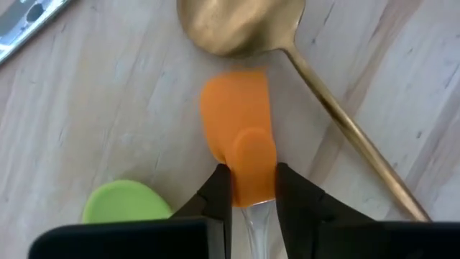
Were this image turned on its side clockwise, would the orange spatula at (241, 147) be shown above or below the green spatula at (123, 203)?
=> below
Scanning this photo from bottom to top, which of the orange spatula at (241, 147) or the gold spoon at (241, 25) do you reach last?
=> the gold spoon
As the camera sees it, on which side, left or right, is the green spatula at (123, 203) free to be touched without a sideways swipe also catching the gold spoon at (241, 25)?
=> left
